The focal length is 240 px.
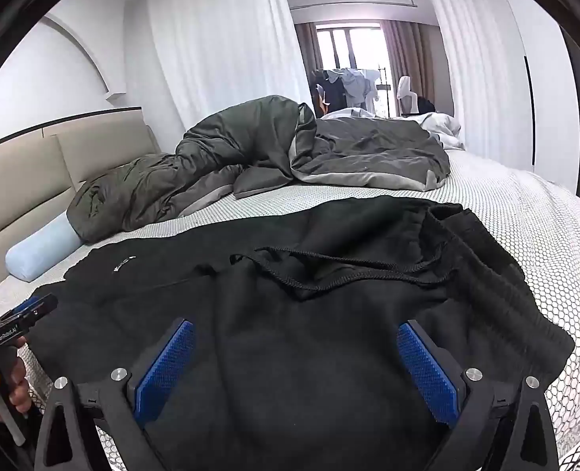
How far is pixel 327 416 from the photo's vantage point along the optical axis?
0.107m

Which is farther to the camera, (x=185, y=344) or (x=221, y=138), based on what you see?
(x=221, y=138)

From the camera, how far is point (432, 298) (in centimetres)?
17.1

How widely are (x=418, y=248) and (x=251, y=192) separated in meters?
0.547

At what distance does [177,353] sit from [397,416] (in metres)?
0.118

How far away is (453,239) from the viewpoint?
20.1 cm

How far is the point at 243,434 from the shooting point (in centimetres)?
10.4

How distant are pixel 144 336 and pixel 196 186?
619 mm

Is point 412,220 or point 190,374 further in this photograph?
point 412,220

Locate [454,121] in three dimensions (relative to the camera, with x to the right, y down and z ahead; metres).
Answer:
(1.089, -0.782, 1.227)

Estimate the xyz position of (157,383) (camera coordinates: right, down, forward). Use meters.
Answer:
(-0.047, 0.051, 0.064)

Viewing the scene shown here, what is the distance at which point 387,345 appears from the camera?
141 millimetres

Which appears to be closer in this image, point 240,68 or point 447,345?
point 447,345

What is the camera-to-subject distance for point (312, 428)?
10.2cm

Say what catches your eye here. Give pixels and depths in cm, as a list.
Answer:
- drawstring (346, 278): 21.2 cm
- waistband (494, 267): 14.7 cm

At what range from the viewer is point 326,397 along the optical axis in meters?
0.118

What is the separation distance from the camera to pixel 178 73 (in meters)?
1.528

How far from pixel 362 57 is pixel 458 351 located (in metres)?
4.754
